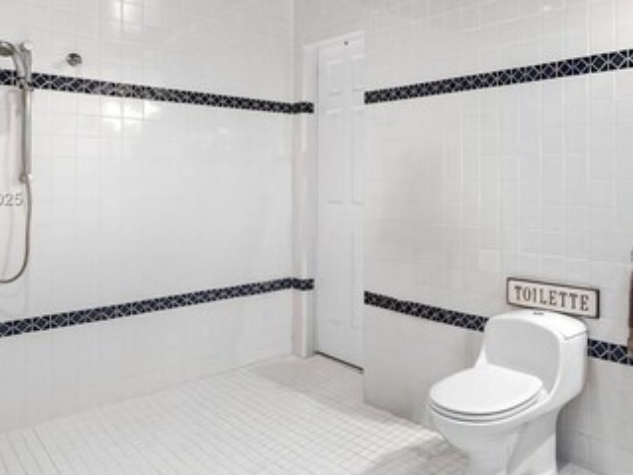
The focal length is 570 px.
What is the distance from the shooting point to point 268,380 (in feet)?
12.1

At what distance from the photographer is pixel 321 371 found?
3.84m

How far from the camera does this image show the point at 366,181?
3.30 m

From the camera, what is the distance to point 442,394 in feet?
7.10

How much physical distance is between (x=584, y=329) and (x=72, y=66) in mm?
2817

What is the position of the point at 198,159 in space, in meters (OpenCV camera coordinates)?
(-0.69, -0.49, 3.65)

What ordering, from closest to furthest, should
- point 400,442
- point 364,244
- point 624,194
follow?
1. point 624,194
2. point 400,442
3. point 364,244

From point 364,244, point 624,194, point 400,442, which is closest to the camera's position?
point 624,194

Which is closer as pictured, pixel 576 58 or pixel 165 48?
pixel 576 58

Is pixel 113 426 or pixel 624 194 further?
pixel 113 426

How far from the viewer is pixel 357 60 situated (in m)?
3.62

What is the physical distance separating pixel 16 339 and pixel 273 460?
4.70 feet

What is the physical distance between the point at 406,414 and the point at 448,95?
1.69 meters

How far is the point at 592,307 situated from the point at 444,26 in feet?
5.04

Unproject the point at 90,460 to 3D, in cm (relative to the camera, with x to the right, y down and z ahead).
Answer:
(-97, 98, 280)

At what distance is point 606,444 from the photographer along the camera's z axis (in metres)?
2.28

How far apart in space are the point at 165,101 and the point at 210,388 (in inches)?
67.5

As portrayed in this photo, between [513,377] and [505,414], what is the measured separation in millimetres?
291

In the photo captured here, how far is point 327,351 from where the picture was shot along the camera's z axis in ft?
13.4

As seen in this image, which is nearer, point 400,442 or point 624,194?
point 624,194

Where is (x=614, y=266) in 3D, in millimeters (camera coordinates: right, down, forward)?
(1212, 118, 2175)

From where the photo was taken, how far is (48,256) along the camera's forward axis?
317 centimetres

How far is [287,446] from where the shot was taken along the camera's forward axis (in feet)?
9.25
